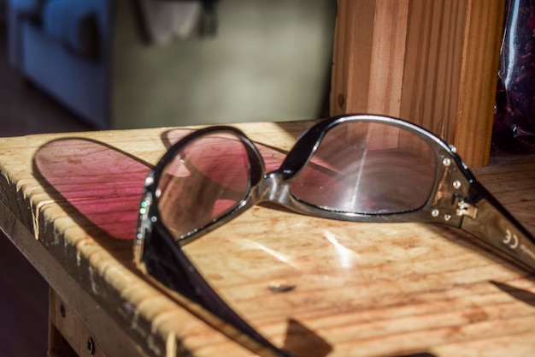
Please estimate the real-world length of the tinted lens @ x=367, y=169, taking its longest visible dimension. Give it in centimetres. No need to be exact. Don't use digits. six centimetres
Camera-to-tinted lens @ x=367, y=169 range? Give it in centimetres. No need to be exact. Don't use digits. fifty-three centimetres
